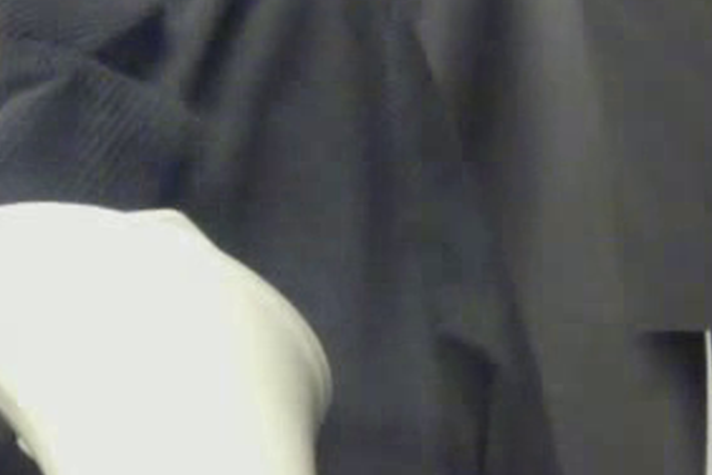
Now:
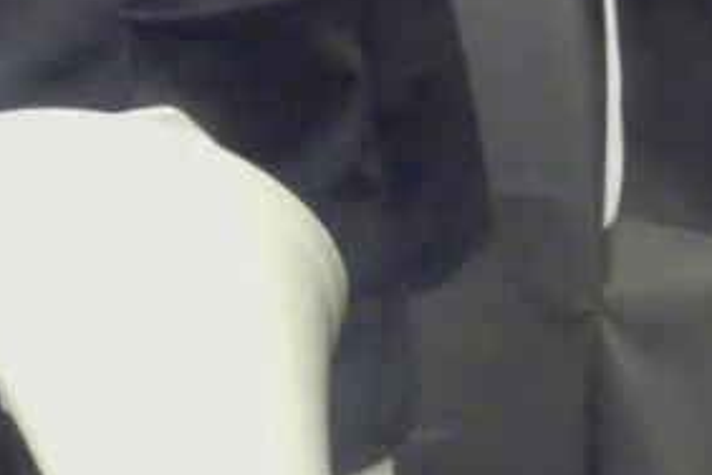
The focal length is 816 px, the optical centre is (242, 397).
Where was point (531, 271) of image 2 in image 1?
out of view
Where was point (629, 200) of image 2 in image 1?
out of view
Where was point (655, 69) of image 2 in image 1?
out of view
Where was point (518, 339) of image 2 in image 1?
out of view
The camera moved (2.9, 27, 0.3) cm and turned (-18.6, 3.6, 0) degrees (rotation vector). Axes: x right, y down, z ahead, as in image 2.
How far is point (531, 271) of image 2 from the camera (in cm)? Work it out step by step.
Same point in image 1: out of view, so can't triangulate
Estimated depth ≈ 89.2 cm
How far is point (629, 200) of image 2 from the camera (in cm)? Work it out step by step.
Same point in image 1: out of view, so can't triangulate
Estimated depth ≈ 84.4 cm
